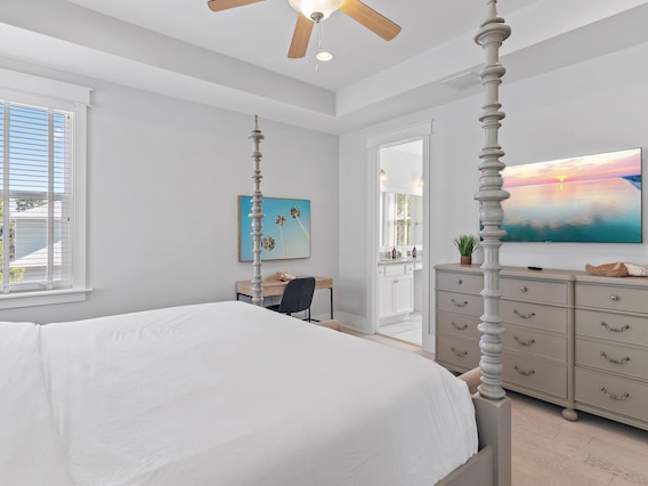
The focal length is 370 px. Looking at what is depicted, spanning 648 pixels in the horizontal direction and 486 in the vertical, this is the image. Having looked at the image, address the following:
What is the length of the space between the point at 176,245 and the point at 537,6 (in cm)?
367

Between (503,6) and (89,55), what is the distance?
3145mm

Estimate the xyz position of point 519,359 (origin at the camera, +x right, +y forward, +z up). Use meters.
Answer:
(1.51, 2.86, -0.90)

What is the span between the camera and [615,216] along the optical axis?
275 cm

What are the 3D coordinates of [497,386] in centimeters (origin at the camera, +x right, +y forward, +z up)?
(68, 145, -56)

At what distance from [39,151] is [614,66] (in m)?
4.62

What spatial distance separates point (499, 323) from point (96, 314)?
10.9 feet

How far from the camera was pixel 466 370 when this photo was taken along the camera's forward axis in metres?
3.29

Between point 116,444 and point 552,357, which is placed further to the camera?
point 552,357

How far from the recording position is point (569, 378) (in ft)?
8.53

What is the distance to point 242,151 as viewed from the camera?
4.23 m

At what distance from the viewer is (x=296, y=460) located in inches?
36.5

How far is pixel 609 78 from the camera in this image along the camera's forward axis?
282 centimetres

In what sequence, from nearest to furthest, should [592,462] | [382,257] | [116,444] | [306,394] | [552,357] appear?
[116,444] → [306,394] → [592,462] → [552,357] → [382,257]

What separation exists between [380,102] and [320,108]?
73 centimetres

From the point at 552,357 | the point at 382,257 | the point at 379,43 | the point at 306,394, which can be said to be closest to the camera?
the point at 306,394

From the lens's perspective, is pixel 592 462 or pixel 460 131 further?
pixel 460 131

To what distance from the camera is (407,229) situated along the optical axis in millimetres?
6242

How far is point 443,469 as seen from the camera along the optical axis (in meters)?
1.21

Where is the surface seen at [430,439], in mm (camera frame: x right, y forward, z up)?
(352, 1219, -649)

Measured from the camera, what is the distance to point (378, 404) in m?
1.18

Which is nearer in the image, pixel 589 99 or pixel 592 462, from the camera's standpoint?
pixel 592 462

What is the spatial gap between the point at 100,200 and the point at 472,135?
358 centimetres
